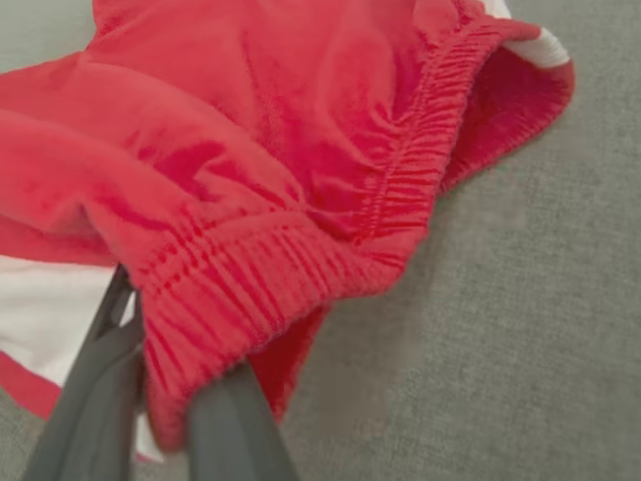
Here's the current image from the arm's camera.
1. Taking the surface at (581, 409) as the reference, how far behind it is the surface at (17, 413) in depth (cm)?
That's about 2.9 centimetres.
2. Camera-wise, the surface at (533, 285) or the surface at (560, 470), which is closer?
The closer one is the surface at (560, 470).
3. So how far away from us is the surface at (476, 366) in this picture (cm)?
Approximately 16.2 centimetres.
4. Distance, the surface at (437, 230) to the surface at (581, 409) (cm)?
approx 6.6 centimetres
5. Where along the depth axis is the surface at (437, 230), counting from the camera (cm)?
The depth is 19.1 centimetres.
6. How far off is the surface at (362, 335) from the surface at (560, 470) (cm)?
Roughly 5.9 centimetres in a straight line.
